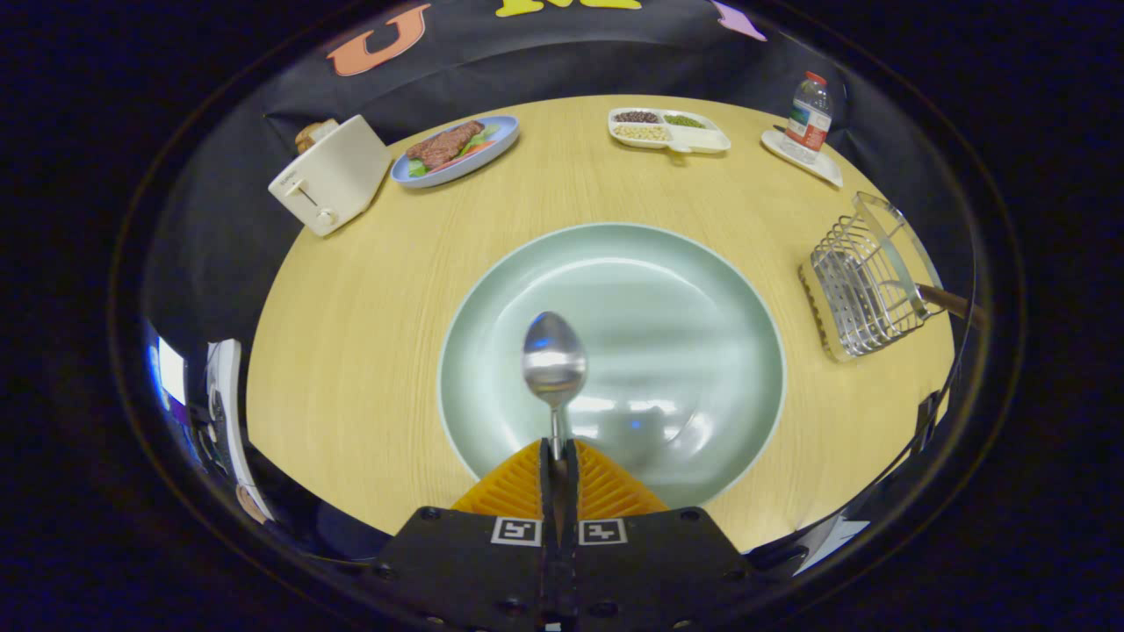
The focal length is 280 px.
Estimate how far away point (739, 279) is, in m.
0.149
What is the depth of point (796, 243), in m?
0.189
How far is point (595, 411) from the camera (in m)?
0.152
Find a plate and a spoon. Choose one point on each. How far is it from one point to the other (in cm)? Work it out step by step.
Plate: pixel (677, 405), depth ≈ 14.6 cm
Spoon: pixel (551, 349), depth ≈ 15.9 cm
Offset across the image ≈ 8.0 cm
Depth offset = 15.9 − 14.6 = 1.3 cm
Straight-line distance = √(offset across the image² + depth offset²) = √(8.0² + 1.3²) = 8.1 cm
